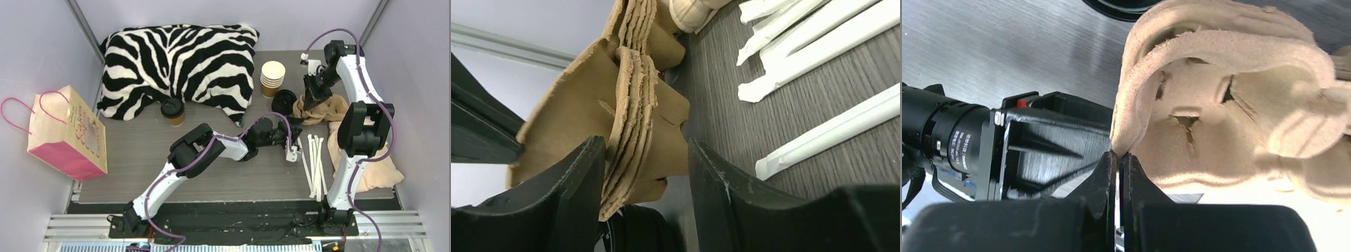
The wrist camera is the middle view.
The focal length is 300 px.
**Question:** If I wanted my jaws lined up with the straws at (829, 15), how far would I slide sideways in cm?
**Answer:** 8.4 cm to the right

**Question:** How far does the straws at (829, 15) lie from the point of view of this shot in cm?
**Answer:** 13.7 cm

